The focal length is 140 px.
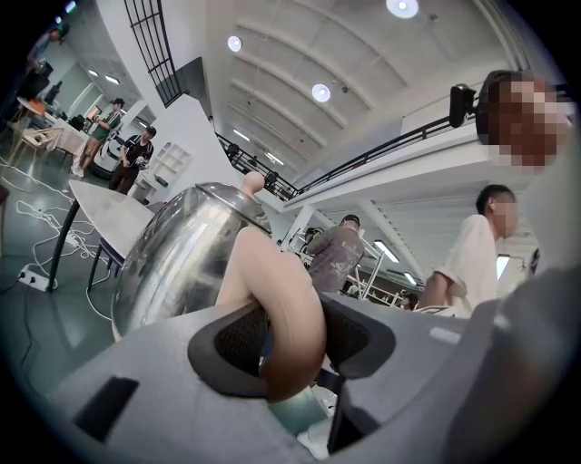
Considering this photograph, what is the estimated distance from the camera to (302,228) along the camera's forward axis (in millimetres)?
3459

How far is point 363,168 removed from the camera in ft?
6.469

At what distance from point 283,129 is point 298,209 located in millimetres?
4618

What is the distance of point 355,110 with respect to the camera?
145.60 inches

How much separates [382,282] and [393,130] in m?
5.770

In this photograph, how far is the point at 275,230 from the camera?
6.457m

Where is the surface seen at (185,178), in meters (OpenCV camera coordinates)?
(-2.806, -1.360, 3.032)

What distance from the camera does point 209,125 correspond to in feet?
10.358

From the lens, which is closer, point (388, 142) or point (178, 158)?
point (388, 142)

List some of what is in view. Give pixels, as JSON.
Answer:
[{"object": "kettle handle", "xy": [280, 316]}]

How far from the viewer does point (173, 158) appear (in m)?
2.794

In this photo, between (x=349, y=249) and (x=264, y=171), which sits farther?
(x=264, y=171)

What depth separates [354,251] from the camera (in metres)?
1.083

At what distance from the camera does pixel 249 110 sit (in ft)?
17.623

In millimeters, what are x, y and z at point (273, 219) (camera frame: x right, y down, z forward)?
(-788, -462, 6392)

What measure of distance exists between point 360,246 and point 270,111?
23.259 ft

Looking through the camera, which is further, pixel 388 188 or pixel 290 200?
pixel 290 200

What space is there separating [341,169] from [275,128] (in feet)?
15.878
